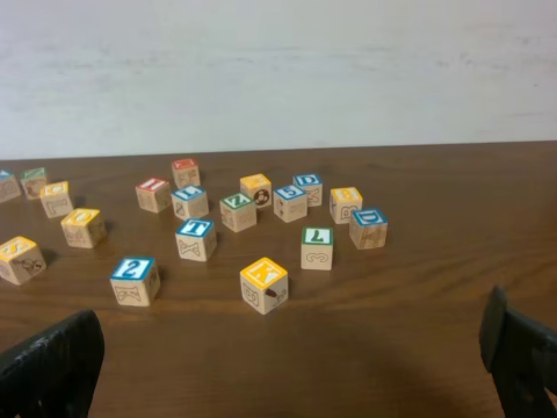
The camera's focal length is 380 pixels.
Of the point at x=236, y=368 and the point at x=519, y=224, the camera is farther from the point at x=519, y=224.
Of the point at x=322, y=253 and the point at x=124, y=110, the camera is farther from the point at x=124, y=110.
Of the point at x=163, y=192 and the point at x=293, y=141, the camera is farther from the point at x=293, y=141.
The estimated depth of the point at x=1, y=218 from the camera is 18.1in.
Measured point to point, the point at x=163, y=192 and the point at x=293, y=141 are 9.7in apart.
